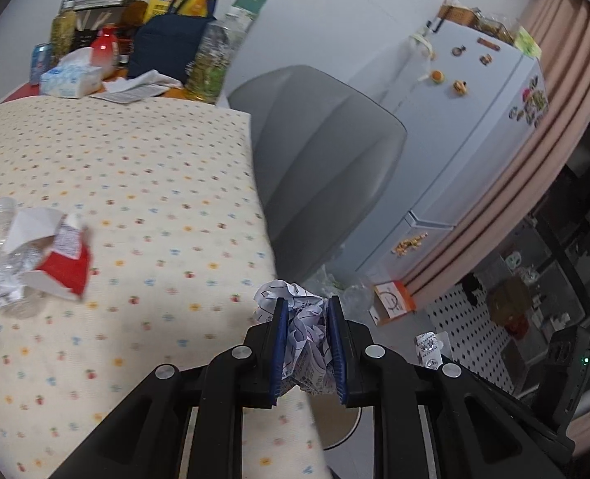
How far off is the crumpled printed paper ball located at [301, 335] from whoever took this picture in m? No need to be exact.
0.11 m
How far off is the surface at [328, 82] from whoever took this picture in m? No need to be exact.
0.56 m
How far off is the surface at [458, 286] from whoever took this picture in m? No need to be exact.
1.95 m
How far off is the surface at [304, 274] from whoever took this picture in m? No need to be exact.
0.55 m
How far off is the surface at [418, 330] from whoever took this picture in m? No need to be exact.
1.35 m
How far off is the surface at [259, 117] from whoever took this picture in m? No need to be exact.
0.59 m
